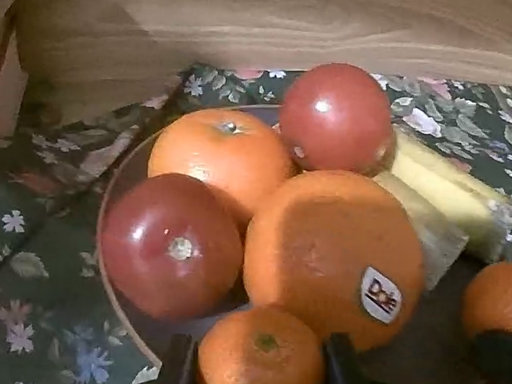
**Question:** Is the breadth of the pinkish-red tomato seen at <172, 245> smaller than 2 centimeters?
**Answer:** No

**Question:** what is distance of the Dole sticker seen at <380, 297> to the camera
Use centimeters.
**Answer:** About 13.3 centimeters

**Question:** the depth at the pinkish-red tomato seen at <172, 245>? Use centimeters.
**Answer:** About 13.4 centimeters

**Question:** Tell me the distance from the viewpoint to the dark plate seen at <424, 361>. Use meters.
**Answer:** About 0.164 meters

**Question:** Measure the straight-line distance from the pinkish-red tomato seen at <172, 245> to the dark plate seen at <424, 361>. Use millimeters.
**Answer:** About 108 millimeters

